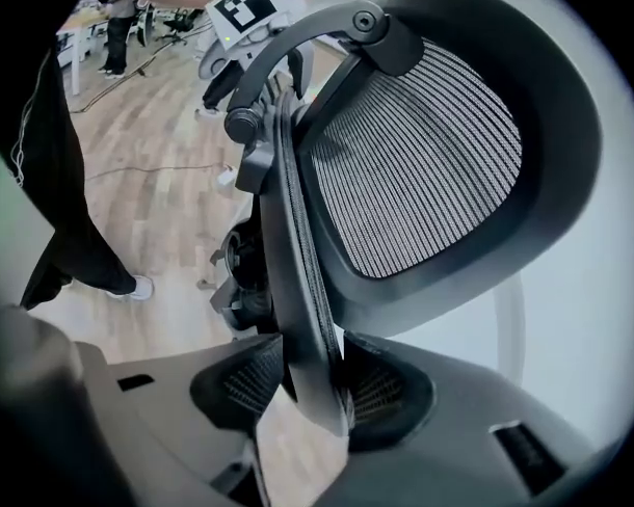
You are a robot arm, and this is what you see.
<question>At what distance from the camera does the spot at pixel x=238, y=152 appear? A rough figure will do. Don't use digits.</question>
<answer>one hundred twenty-six centimetres</answer>
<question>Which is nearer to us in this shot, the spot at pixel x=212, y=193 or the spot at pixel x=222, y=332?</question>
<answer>the spot at pixel x=222, y=332</answer>
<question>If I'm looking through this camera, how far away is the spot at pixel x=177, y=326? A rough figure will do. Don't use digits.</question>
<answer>sixty-five centimetres</answer>
